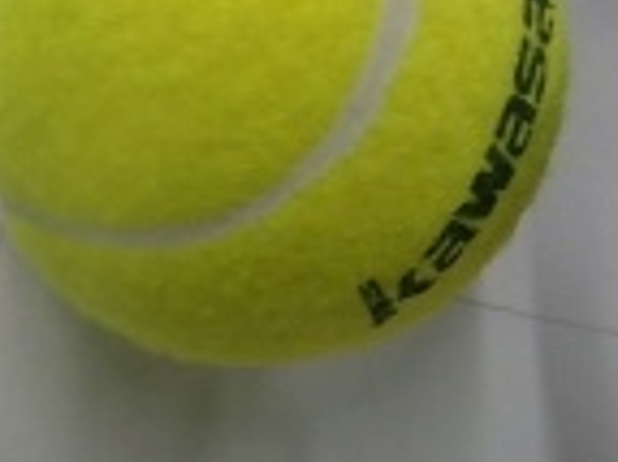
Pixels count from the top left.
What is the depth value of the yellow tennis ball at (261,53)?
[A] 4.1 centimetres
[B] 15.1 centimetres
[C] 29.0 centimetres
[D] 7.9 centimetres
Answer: D
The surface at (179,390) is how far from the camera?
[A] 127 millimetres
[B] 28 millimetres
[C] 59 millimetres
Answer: A
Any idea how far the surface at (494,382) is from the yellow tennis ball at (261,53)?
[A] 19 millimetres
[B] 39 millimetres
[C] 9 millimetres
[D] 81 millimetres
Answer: D
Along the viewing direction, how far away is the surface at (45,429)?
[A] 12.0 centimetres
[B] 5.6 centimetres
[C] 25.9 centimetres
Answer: A
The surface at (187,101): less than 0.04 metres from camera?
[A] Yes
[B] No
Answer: B
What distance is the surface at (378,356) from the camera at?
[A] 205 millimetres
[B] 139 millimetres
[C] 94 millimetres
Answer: B
